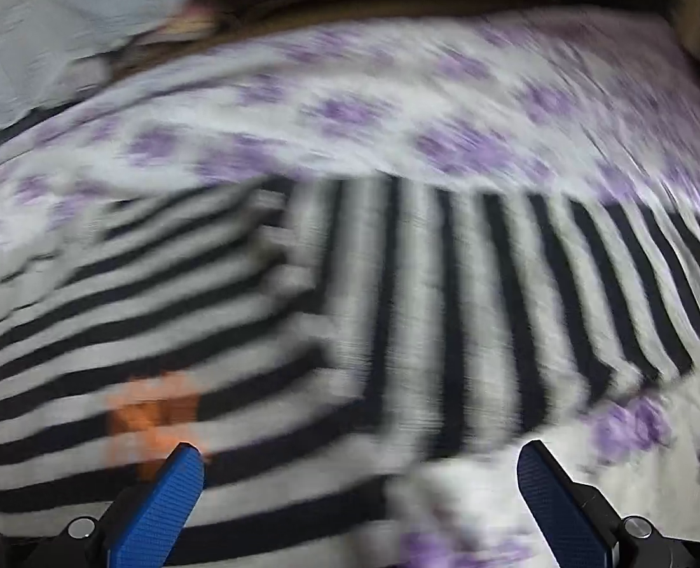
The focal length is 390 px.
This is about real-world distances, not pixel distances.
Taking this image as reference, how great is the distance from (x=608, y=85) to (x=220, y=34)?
0.477 m

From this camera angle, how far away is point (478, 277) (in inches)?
7.05

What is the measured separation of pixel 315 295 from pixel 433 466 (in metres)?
0.086

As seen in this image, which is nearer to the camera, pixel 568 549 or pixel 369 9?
pixel 568 549

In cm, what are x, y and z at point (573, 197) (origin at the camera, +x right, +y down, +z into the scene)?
(14.2, -6.0, 21.9)

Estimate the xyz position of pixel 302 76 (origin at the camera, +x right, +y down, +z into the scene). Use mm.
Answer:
(-39, -169, 285)

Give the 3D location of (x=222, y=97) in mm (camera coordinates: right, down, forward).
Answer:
(-104, -156, 285)

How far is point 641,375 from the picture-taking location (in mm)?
140

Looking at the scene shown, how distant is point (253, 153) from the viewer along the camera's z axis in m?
0.252

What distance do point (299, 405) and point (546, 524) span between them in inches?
3.73

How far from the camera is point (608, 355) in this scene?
148 mm

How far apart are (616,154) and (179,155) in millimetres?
330

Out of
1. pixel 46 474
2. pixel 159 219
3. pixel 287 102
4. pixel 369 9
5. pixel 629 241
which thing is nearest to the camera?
pixel 46 474

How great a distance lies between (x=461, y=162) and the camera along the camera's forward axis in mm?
244

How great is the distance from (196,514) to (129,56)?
57.1cm

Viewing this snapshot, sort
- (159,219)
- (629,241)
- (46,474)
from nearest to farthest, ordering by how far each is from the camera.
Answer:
(46,474) → (629,241) → (159,219)

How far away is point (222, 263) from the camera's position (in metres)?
0.192

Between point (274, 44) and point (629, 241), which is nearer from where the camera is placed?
point (629, 241)

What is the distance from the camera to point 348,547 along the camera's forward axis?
0.107 meters

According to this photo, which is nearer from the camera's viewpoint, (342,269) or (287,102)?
(342,269)

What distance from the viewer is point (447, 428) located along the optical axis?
133 millimetres

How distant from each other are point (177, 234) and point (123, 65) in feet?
1.394

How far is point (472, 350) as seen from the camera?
155 mm
